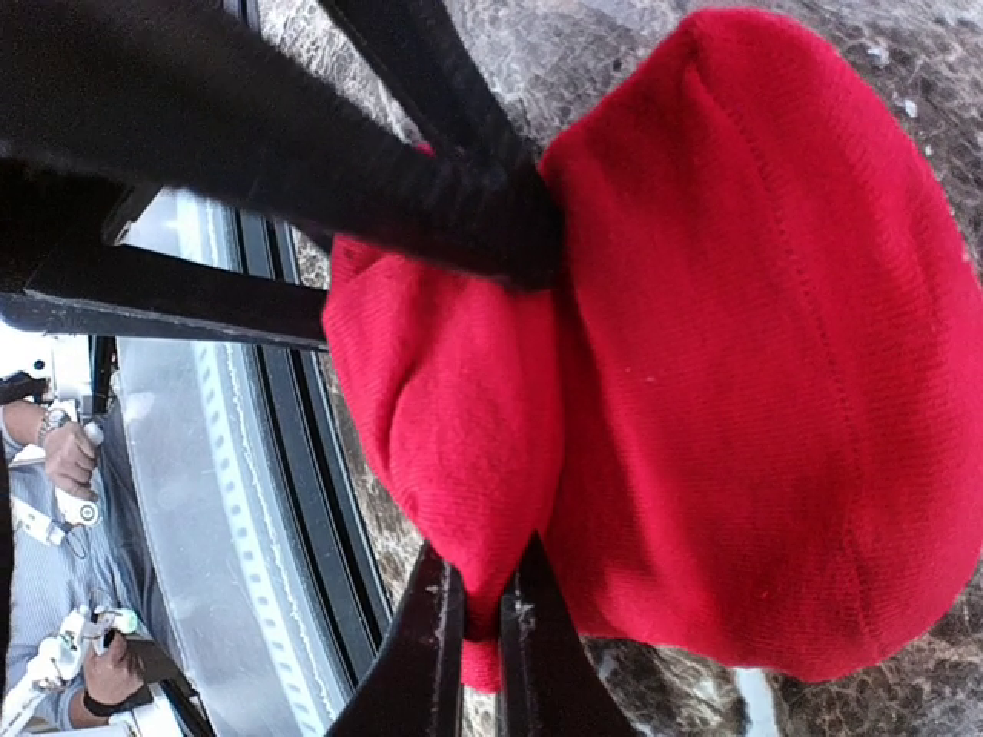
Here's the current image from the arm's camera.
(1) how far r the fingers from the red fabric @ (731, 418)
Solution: 1.7 in.
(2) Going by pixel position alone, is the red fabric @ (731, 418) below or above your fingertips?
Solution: Above.
